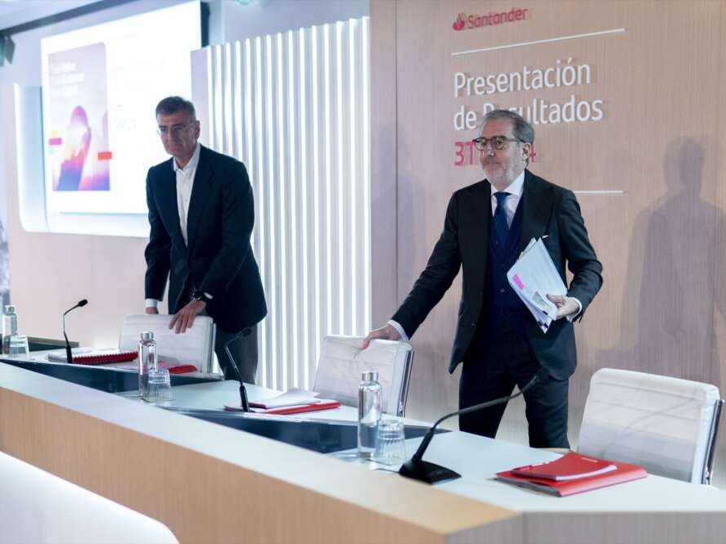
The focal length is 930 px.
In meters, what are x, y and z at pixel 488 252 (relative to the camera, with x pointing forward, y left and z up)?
(3.39, -0.46, 0.07)

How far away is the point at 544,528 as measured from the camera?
4.65 ft

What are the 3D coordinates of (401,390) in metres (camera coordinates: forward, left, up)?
(3.30, -0.14, -0.42)

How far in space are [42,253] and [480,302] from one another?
5963 mm

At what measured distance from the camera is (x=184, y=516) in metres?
1.73

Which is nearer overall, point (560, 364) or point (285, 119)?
point (560, 364)

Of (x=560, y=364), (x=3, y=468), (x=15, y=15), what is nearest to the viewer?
(x=3, y=468)

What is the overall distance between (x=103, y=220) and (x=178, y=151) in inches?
150

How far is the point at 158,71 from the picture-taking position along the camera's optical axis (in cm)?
710

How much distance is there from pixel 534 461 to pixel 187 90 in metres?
5.15

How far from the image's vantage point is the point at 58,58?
27.4ft

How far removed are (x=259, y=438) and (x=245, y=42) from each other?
15.9 feet

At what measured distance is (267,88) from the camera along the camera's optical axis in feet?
20.0

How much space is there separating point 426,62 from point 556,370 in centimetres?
222

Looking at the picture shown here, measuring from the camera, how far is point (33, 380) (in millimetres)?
2426

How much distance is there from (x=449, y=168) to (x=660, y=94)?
3.97 ft

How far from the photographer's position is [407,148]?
16.5 ft

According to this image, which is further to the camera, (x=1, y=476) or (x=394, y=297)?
(x=394, y=297)

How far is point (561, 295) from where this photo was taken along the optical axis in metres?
3.14

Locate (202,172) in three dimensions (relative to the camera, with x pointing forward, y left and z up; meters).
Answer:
(4.53, 0.78, 0.49)

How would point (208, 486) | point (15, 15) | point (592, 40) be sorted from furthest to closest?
point (15, 15) → point (592, 40) → point (208, 486)

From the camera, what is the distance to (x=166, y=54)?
7.04 metres

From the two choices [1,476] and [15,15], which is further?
[15,15]
